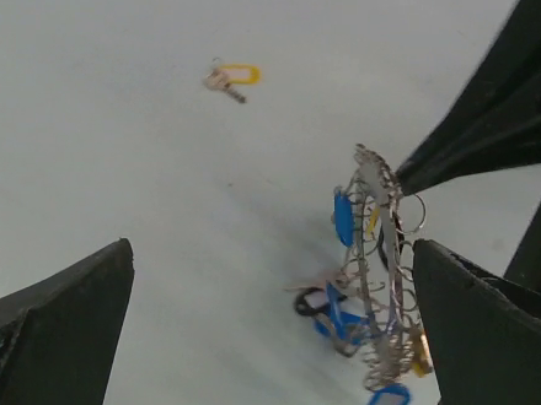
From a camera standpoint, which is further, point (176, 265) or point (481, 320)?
point (176, 265)

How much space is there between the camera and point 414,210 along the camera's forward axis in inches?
18.15

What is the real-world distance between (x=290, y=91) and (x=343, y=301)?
0.796 ft

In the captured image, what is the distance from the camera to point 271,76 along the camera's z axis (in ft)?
1.74

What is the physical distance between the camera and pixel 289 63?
54.4cm

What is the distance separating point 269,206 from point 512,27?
28.6 centimetres

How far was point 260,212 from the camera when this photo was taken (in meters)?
0.44

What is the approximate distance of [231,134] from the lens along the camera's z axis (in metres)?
0.49

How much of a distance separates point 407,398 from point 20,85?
0.47 m

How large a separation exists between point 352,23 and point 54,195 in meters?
0.40

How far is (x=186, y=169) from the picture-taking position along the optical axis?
460 millimetres

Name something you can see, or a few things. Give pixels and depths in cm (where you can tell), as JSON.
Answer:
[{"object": "keyring", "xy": [376, 265]}, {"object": "table", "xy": [63, 81], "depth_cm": 49.7}]

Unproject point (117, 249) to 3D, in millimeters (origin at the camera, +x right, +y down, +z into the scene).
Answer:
(-43, 13, 135)

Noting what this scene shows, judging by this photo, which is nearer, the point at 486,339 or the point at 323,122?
the point at 486,339

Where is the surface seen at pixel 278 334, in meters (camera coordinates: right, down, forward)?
(0.006, 0.106, 0.388)

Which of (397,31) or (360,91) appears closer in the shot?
(360,91)

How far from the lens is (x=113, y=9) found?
1.825 feet

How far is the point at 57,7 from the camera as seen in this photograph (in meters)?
0.55
